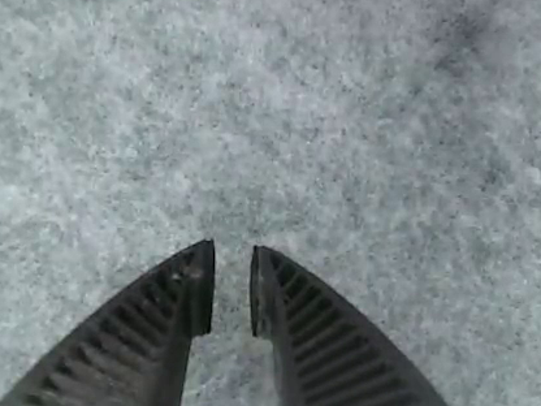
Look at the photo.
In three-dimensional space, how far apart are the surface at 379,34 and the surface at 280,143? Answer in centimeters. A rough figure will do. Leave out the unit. 6
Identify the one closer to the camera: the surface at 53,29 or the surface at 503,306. surface at 53,29
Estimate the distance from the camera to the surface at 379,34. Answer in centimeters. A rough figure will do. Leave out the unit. 22
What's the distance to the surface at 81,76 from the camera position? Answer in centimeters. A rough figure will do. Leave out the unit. 20
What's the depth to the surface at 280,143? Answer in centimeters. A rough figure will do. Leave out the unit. 21
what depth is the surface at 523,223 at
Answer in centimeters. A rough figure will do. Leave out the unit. 23
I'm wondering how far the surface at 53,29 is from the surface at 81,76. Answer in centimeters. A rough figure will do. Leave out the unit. 2
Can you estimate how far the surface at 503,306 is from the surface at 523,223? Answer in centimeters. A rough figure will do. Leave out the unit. 3
